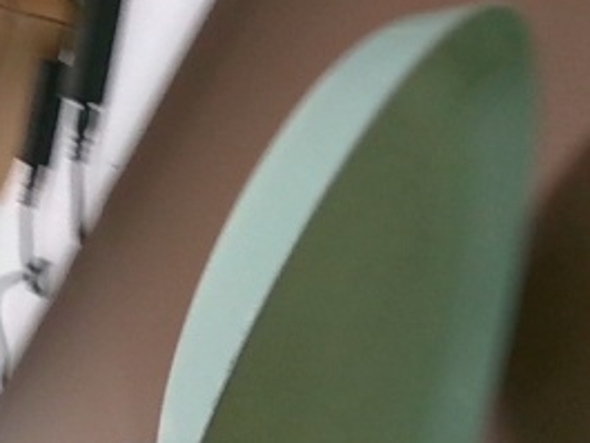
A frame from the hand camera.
The vector from pixel (27,421) to the green plate near (386,297) has a length of 625 millimeters.
The vector from pixel (553,56) to pixel (461,43) has a length of 103 millimeters.
The vector from pixel (221,101) to pixel (579,301) has a length of 284 millimeters.
The vector from pixel (568,25) to pixel (7,384) has a length of 726 millimeters.
The estimated depth of the green plate near (386,297) from the camera is 231 millimeters.
The range from the camera to pixel (568,25) is 288 millimeters.
Out of pixel (221,101) and pixel (553,56), the one further from the camera is pixel (221,101).
The camera's distance to pixel (27,421) comes out to 773 millimeters.
